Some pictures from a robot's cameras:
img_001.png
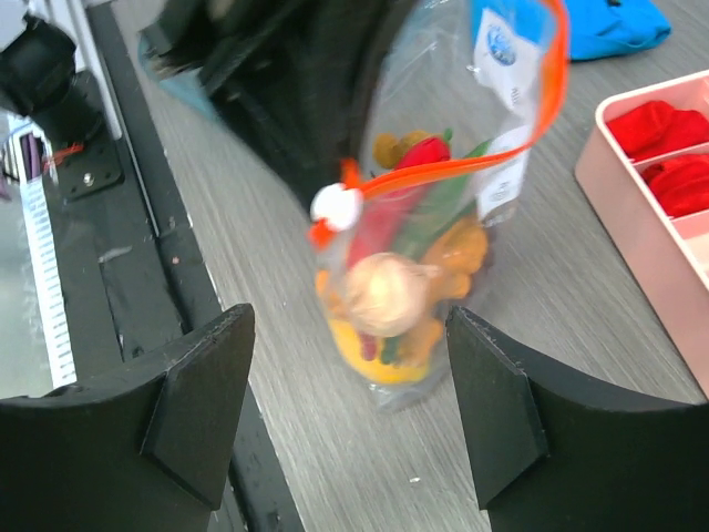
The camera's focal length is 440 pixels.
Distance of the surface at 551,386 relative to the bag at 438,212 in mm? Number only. 146
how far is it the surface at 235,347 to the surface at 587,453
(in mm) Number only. 95
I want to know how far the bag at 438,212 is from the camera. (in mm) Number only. 217
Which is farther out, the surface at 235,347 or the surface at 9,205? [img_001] surface at 9,205
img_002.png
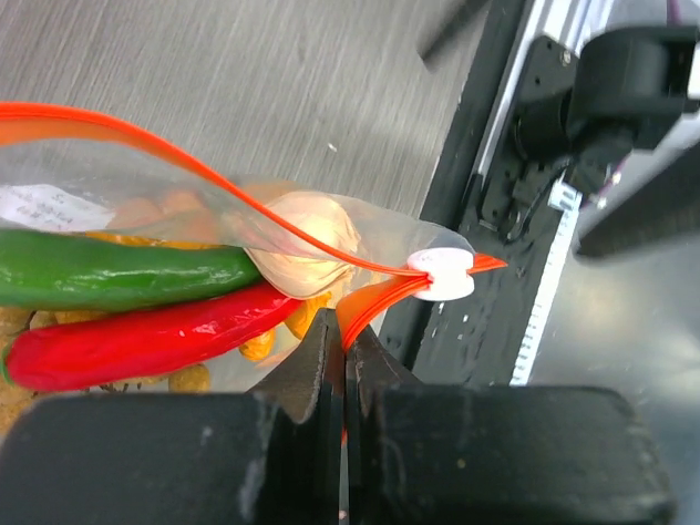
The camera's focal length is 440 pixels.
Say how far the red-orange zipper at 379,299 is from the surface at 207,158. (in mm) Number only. 262
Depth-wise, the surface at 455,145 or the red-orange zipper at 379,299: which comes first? red-orange zipper at 379,299
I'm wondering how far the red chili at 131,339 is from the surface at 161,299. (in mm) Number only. 20
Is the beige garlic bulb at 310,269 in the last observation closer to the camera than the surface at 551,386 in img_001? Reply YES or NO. NO
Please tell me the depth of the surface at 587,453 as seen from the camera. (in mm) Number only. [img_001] 59
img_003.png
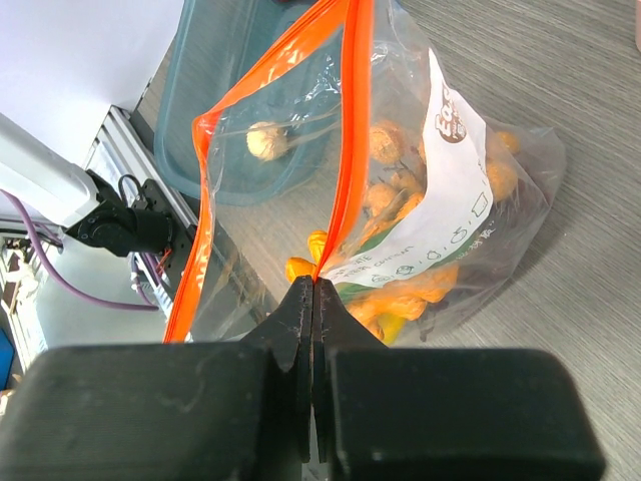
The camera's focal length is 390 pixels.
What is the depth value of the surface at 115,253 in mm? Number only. 506
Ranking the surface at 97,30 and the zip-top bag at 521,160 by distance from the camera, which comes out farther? surface at 97,30
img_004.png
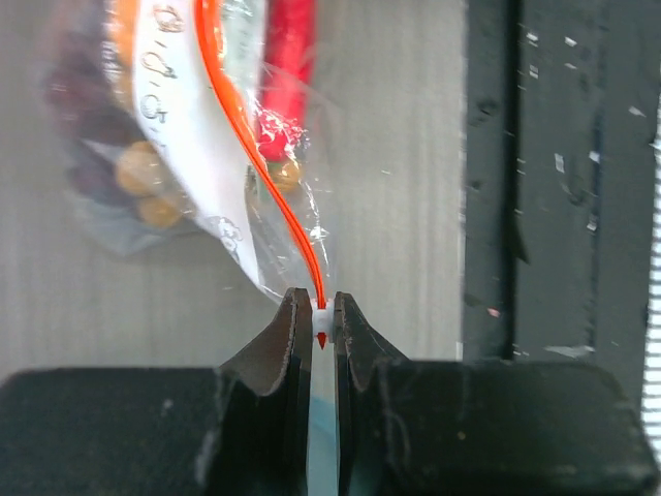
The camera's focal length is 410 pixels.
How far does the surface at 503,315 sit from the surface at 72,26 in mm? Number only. 381
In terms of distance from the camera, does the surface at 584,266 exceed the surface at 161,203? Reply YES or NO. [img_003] NO
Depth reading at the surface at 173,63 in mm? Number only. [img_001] 161
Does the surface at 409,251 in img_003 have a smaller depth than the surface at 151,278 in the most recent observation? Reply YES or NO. YES
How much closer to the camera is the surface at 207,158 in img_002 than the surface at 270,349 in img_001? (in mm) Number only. 70
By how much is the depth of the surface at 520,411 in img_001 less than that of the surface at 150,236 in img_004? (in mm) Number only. 210
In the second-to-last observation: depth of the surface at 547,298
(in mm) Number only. 308
